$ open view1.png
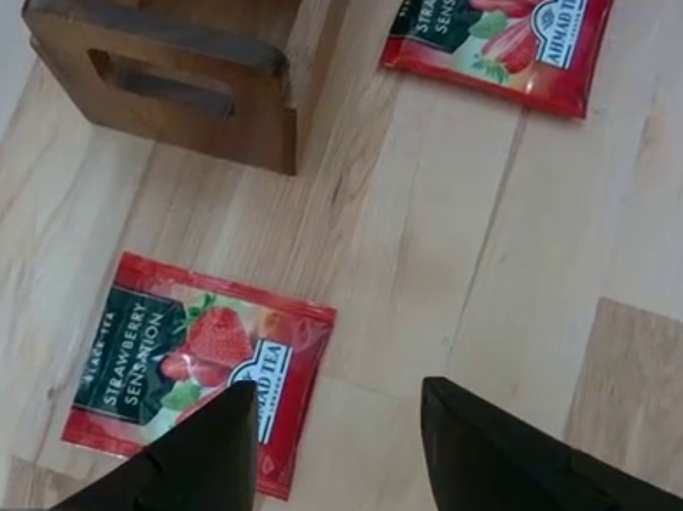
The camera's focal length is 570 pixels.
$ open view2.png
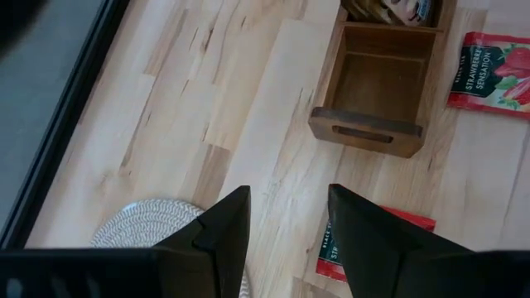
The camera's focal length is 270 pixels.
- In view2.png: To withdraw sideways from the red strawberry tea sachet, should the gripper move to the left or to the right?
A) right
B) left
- B
